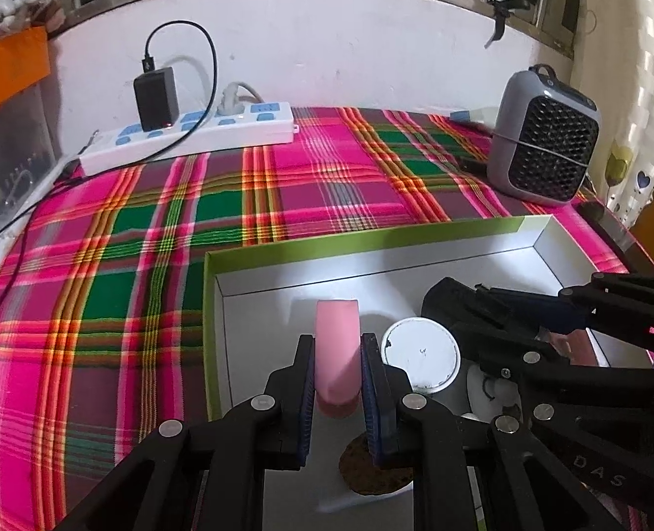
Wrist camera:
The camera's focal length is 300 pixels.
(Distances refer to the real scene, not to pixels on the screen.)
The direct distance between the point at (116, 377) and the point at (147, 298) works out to 2.1 inches.
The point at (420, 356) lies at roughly 4.4 inches from the camera.
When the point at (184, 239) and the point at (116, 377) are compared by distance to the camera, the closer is the point at (116, 377).
